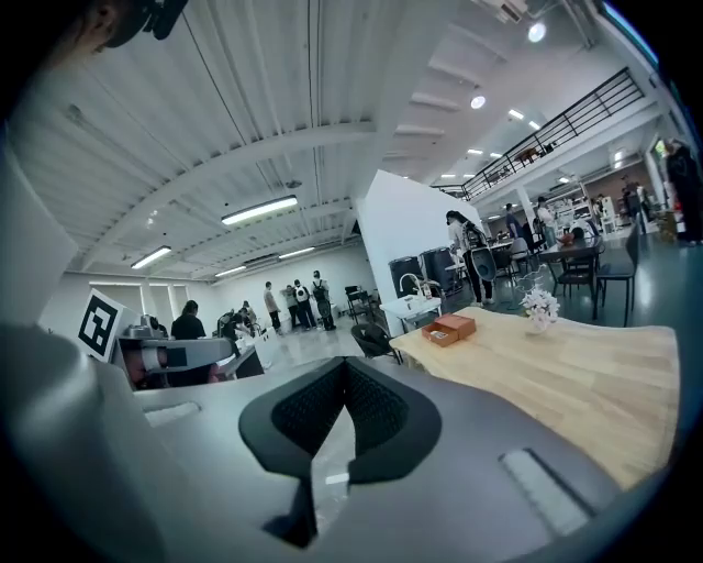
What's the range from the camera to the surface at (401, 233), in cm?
I'd say 363.2 cm.
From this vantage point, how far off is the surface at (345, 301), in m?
It's about 5.662 m away.
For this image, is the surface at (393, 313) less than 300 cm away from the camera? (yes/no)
Yes.
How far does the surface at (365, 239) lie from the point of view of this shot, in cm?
Roughly 304.3 cm from the viewpoint.
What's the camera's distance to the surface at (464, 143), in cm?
Estimated at 482.3 cm.
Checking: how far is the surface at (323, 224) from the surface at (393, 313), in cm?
Best guess: 350.8 cm.
